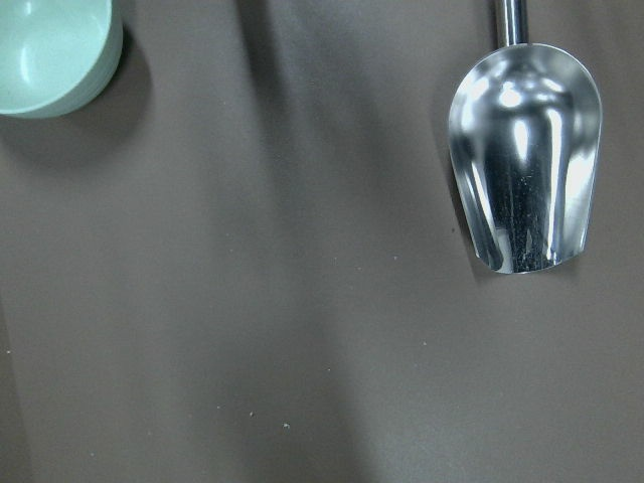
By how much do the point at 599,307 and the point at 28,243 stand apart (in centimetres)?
42.3

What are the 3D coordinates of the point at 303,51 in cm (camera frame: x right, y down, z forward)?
(-1.5, -14.3, 35.4)

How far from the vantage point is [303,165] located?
1.137ft

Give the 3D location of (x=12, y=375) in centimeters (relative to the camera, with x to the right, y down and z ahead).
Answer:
(-23.8, 10.4, 35.5)

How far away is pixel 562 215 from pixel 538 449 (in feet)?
0.52

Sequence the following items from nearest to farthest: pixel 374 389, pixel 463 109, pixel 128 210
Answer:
1. pixel 463 109
2. pixel 374 389
3. pixel 128 210

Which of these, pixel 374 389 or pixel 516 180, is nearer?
pixel 516 180

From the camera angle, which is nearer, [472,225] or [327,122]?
[472,225]

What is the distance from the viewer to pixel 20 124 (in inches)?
14.64

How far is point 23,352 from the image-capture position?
0.35m

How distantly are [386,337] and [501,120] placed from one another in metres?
0.17

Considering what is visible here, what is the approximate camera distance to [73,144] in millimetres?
366

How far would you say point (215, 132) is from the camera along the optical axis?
0.35 m

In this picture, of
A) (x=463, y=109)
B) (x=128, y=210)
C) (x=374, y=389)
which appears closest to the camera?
(x=463, y=109)

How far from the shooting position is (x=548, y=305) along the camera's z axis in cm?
32.1

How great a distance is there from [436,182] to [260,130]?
5.38 inches

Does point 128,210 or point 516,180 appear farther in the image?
point 128,210

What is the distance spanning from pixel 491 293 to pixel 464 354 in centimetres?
4.7

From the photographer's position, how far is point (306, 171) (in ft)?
1.13

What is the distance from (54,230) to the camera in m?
0.36

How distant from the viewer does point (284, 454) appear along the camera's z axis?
0.33 meters

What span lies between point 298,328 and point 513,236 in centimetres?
16.1

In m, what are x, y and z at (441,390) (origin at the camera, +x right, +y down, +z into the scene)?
(0.082, 0.105, 0.323)
